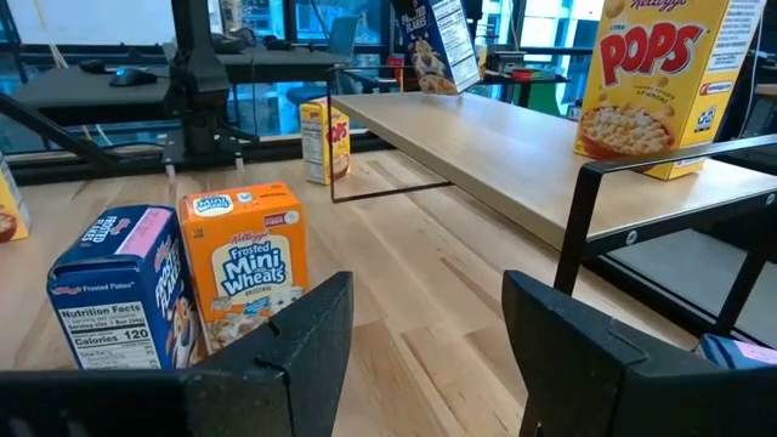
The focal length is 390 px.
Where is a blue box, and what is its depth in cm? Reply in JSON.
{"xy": [119, 284], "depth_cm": 19.2}
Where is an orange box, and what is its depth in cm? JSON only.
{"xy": [240, 222], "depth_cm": 24.9}
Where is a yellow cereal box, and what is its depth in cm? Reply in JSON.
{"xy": [673, 43], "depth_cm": 22.7}
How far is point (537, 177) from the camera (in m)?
0.248
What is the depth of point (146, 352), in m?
0.211
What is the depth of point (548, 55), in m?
3.755
